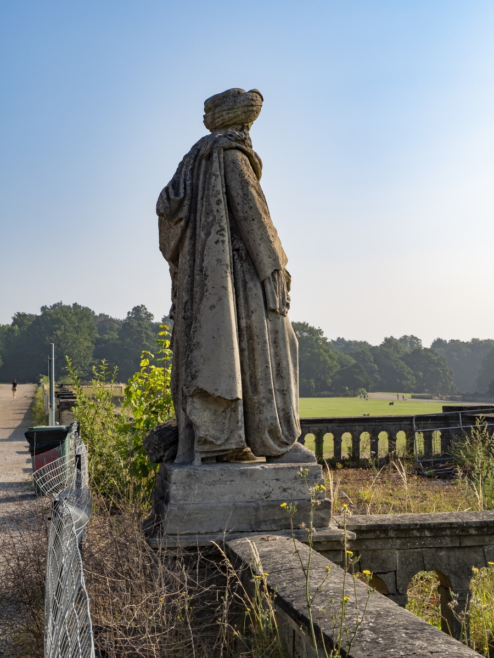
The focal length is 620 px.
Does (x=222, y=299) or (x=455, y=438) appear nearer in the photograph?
(x=222, y=299)

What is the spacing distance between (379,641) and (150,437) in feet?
7.93

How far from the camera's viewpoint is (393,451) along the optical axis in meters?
11.7

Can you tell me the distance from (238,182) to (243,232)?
344 millimetres

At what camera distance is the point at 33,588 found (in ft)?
12.1

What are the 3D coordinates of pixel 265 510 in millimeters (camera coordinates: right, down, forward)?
(119, 1138, 3885)

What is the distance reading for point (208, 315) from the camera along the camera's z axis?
3.99 metres

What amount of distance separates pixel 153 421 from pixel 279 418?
3835 millimetres

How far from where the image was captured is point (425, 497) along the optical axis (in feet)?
25.5

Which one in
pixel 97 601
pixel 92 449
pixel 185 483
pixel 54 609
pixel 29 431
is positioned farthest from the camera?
pixel 29 431

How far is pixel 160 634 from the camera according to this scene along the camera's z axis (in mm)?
2840

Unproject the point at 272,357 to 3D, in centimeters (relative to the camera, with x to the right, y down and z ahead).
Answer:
(17, 19, 420)

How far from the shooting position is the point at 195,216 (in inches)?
171

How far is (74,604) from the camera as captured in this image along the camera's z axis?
1.80 metres

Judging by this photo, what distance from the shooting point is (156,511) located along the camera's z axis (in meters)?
4.14

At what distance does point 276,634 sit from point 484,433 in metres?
8.69

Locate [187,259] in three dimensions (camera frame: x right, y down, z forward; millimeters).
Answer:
(-409, -481, 4289)

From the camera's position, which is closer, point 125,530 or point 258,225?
point 125,530

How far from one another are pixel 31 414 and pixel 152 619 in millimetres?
25476

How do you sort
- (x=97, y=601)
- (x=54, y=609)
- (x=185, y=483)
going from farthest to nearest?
(x=185, y=483) → (x=97, y=601) → (x=54, y=609)

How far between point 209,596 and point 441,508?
361cm

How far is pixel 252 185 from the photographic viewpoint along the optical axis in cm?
431

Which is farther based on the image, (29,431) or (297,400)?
(29,431)
